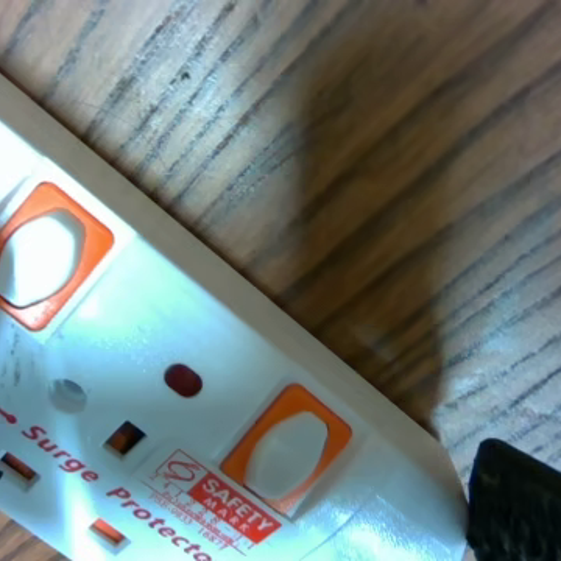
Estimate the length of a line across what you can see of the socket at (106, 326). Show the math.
True size: about 5.3 cm
Opposite edges: (4, 449), (186, 232)
Apparent size = sqrt((186 - 4)^2 + (449 - 232)^2) = 283 px
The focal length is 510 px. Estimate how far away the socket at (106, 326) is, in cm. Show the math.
Depth = focal length * true size / apparent size = 510 * 5.3 / 283 = 9.6 cm
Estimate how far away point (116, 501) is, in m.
0.10
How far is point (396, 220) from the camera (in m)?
0.10
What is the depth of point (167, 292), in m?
0.08
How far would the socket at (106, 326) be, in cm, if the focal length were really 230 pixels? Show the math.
Depth = focal length * true size / apparent size = 230 * 5.3 / 283 = 4.3 cm
